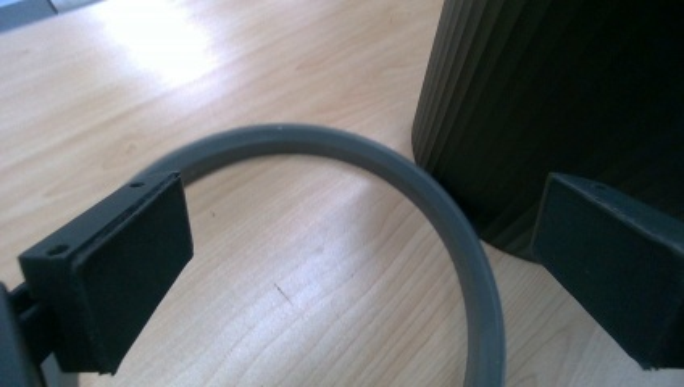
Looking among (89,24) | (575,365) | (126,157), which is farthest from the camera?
(89,24)

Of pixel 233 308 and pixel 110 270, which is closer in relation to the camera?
pixel 110 270

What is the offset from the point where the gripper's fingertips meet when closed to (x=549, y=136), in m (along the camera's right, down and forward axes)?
(0.083, -0.032, 0.043)

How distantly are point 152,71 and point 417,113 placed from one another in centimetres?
23.5

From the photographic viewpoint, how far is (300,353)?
0.649 feet

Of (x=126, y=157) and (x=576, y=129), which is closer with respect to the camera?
(x=576, y=129)

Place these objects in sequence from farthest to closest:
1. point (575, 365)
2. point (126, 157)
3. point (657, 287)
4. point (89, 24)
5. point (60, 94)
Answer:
point (89, 24) > point (60, 94) > point (126, 157) > point (575, 365) > point (657, 287)

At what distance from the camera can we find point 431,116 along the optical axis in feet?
0.768

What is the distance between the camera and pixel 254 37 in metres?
0.344

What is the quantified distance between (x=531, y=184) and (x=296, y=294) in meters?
0.147

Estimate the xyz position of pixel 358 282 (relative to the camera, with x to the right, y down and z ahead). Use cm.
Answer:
(1.2, 5.7, 22.2)

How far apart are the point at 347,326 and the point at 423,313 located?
0.047 meters

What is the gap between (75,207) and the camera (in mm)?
237

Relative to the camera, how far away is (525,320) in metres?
0.215

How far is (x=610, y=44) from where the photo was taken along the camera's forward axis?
0.390ft

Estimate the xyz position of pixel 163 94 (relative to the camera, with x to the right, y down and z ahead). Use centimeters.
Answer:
(-15.1, -8.4, 29.7)

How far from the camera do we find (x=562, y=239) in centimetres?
8.2

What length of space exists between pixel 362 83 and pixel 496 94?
0.559 ft

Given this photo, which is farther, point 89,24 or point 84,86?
point 89,24

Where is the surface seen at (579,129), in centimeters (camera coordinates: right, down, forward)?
(10.0, -2.6, 14.4)

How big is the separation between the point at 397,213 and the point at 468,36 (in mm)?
123

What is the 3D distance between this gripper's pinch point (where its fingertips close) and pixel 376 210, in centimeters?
13.9

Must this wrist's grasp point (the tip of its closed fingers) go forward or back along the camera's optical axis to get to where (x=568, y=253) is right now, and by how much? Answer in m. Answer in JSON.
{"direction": "back", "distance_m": 0.032}

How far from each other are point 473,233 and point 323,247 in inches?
3.81

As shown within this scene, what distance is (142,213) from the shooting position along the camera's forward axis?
71mm

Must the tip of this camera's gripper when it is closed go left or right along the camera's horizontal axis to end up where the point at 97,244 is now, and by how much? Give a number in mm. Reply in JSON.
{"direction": "left", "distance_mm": 52}

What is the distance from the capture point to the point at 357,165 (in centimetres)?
26.8
